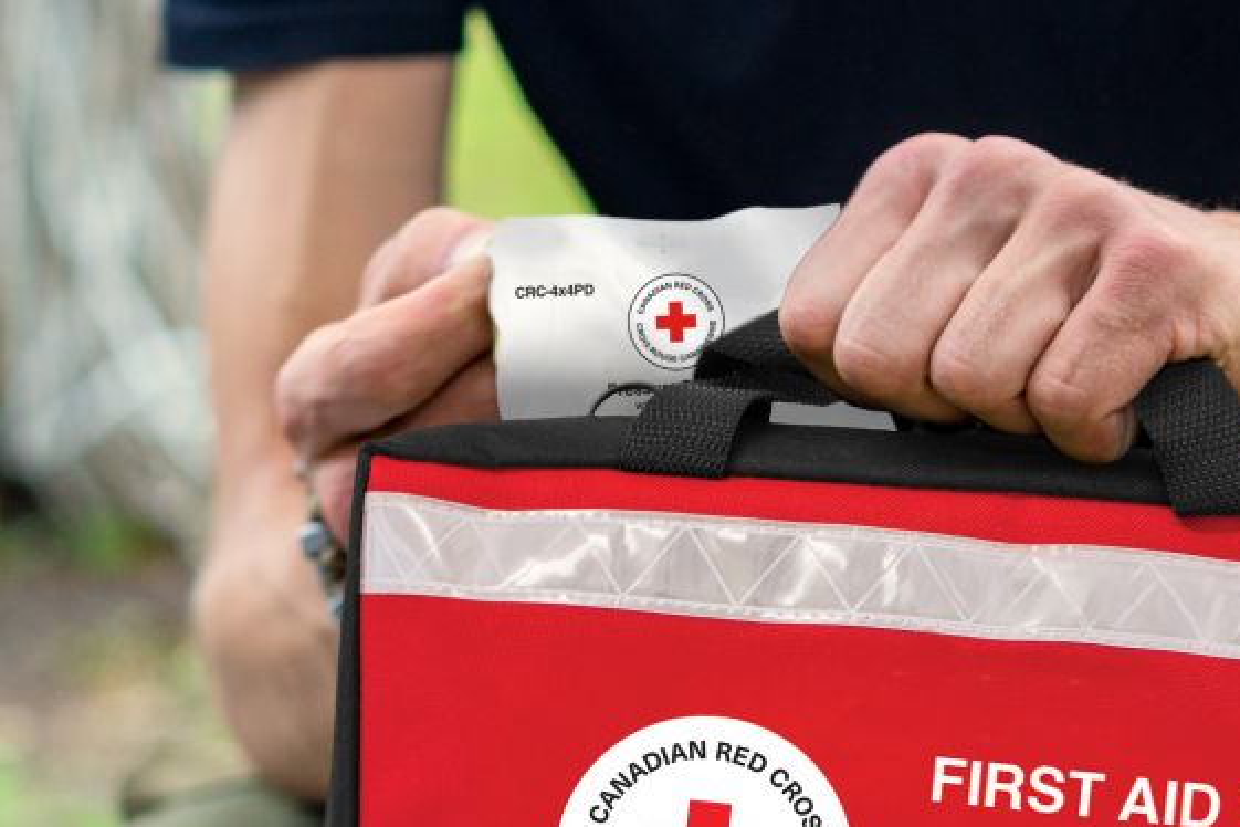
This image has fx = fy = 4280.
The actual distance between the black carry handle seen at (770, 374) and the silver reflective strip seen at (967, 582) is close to 8.0 centimetres.
